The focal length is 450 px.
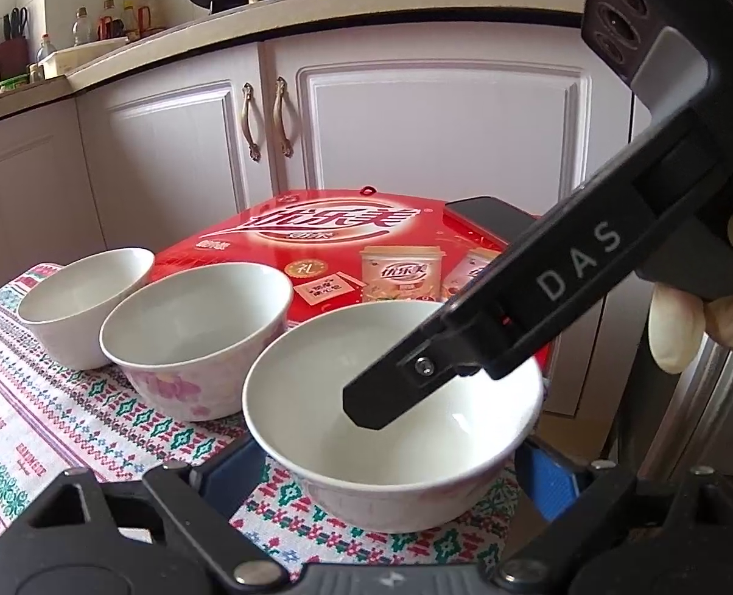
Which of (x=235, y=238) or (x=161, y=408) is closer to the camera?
(x=161, y=408)

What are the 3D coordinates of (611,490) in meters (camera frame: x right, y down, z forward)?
(0.050, 0.039, 0.078)

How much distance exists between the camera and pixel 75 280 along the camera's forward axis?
12.09 inches

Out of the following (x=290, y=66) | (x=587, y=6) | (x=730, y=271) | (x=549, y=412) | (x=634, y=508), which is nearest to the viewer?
(x=634, y=508)

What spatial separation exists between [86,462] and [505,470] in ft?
0.700

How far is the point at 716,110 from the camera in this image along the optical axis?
0.273 ft

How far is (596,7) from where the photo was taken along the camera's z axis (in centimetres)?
12.4

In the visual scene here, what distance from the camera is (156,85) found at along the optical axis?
802 mm

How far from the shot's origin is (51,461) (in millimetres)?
198

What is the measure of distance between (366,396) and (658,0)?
0.142 m

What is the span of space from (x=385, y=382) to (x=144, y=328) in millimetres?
185

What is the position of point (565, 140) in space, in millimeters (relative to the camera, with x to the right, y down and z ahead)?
(278, -228, 574)

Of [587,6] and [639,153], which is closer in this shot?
[639,153]

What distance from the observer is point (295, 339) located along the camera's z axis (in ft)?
0.609

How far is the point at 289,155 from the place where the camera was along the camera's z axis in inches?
30.47

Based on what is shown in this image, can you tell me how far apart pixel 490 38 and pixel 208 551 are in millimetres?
662

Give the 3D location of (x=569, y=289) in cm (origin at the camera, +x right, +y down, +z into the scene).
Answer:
(4.3, -0.2, 8.9)

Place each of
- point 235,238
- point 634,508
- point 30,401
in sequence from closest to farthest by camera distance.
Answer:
point 634,508
point 30,401
point 235,238

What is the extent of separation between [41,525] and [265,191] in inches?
31.31

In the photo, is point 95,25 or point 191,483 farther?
point 95,25

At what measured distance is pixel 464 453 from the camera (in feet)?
0.529

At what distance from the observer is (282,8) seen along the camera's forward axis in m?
0.593

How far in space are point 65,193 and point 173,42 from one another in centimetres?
54.3
